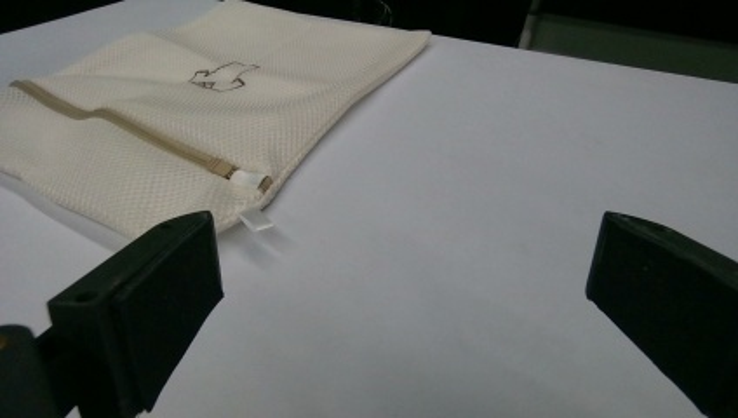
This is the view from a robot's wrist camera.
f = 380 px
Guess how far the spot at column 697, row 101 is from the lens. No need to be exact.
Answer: about 335 mm
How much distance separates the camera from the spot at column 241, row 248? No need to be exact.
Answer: about 209 mm
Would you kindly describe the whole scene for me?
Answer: A cream mesh bag with a beige zipper and a small dark printed design lies flat on a white tabletop. Two dark gripper jaws reach in from the lower left and lower right, with empty table between them. The background beyond the table is dark.
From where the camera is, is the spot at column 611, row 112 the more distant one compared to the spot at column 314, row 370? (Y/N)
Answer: Y
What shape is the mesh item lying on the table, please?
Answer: It is flat and roughly rectangular.
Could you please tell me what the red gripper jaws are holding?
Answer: The jaws are black, and they're holding nothing.
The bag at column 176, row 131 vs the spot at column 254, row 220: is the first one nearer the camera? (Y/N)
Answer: N
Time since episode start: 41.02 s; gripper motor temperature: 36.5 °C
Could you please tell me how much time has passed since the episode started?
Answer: 41.02 s
